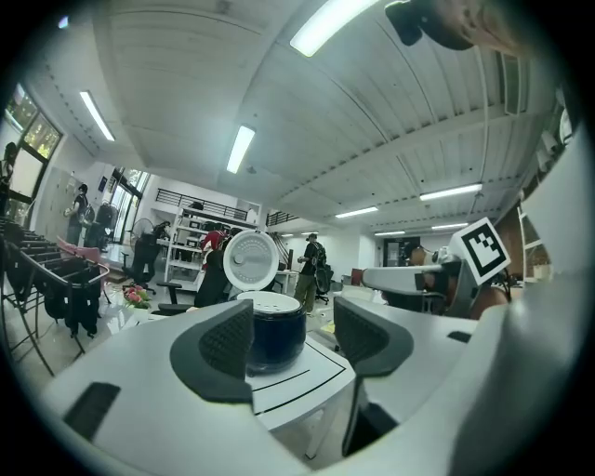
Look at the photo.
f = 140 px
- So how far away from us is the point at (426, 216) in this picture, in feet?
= 12.3
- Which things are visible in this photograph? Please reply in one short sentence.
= The photograph shows gripper jaws, a dark blue container, a round white disc, a white table, shelves, ceiling lights, windows, a black-and-white marker and several people.
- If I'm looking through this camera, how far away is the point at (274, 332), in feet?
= 1.1
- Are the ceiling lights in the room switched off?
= No, they are lit.
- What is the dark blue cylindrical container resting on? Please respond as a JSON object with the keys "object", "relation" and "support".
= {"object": "dark blue cylindrical container", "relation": "on", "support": "white table"}
